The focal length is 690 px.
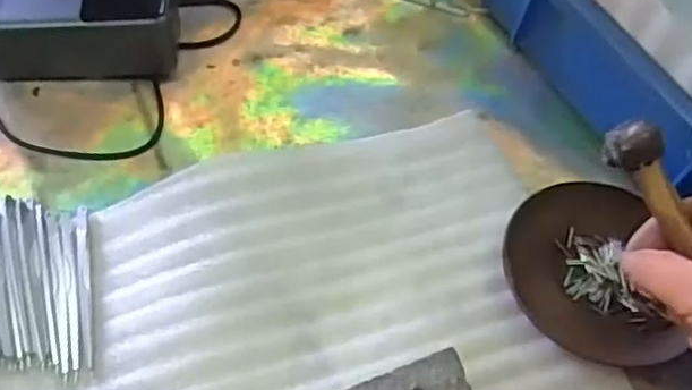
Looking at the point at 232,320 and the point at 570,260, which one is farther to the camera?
the point at 570,260

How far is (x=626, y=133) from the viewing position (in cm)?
35.0

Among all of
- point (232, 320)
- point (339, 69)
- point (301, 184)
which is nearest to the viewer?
point (232, 320)

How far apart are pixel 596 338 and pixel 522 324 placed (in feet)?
0.14

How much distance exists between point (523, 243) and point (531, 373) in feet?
0.25

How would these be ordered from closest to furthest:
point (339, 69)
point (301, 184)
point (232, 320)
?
point (232, 320) → point (301, 184) → point (339, 69)

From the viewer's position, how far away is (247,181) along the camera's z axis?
0.43 m

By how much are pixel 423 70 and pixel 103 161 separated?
0.772 ft

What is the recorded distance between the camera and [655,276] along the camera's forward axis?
0.35 m

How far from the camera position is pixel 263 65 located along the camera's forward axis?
498 millimetres

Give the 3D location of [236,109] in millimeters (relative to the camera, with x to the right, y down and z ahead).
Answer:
(-77, -58, 474)

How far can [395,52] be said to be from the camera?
52.0cm

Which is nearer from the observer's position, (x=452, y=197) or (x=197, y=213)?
(x=197, y=213)

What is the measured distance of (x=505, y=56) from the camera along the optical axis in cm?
52.4

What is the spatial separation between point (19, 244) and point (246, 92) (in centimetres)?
18.3

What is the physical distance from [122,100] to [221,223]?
13.1cm

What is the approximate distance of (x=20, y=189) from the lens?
1.373 feet

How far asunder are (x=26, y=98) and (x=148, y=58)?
89mm

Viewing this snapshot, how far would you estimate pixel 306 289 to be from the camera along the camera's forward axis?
405 millimetres

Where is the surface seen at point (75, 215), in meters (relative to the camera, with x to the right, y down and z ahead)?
(-0.168, 0.013, 0.411)

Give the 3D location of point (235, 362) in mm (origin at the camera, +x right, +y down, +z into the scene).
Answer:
(-62, 93, 374)

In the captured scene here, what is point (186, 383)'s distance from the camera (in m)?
0.36
